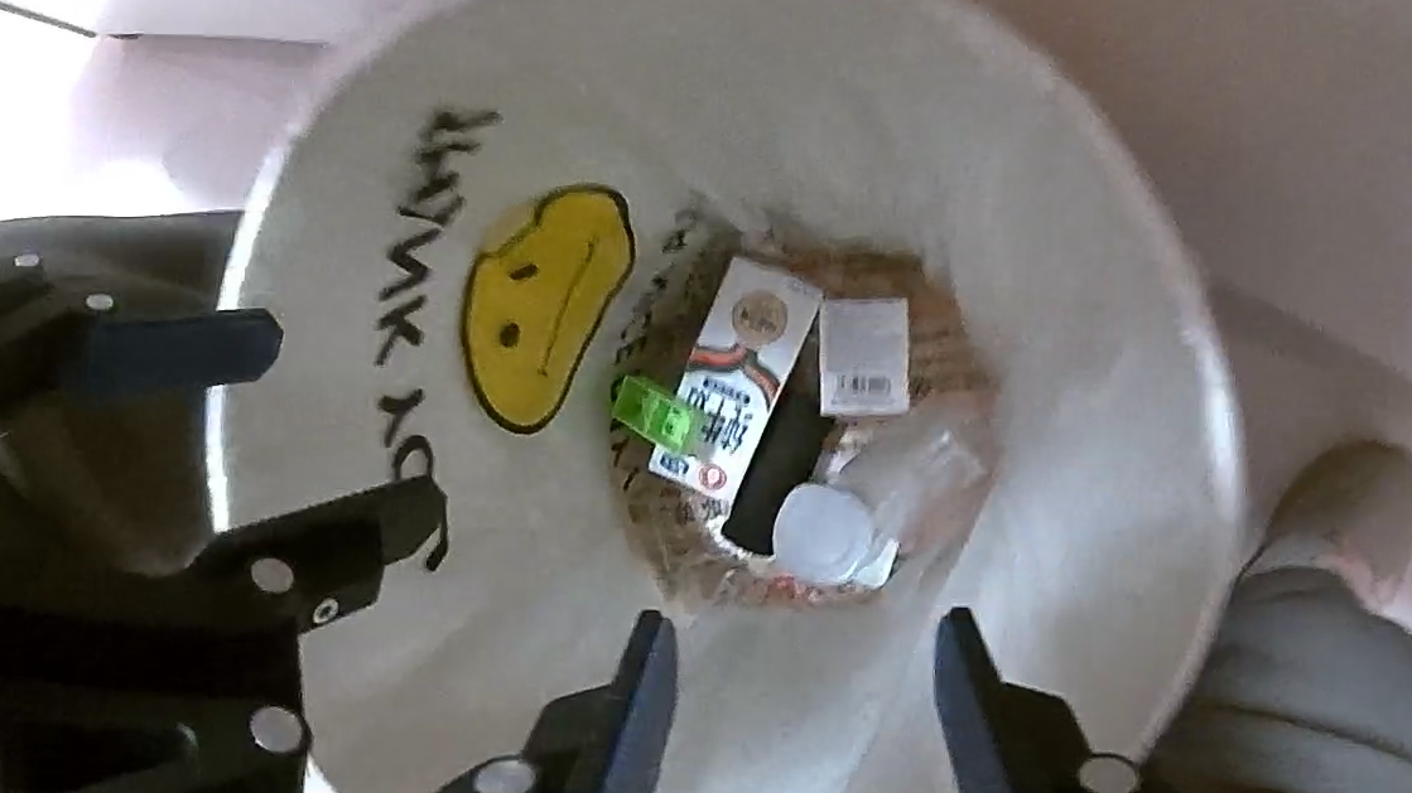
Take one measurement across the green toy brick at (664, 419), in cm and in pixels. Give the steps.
Physical span ~ 4.5 cm
Edges: (615, 390), (692, 436)
Span in the image = sqrt((692 - 615)**2 + (436 - 390)**2) = 90 px
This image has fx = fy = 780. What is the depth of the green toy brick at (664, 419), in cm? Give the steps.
Distance = focal length * physical span / span in the image = 780 * 4.5 / 90 = 39.0 cm
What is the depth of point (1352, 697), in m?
0.226
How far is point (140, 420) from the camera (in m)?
0.187
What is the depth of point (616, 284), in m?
0.330
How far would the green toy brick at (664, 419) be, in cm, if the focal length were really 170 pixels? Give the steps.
Distance = focal length * physical span / span in the image = 170 * 4.5 / 90 = 8.5 cm
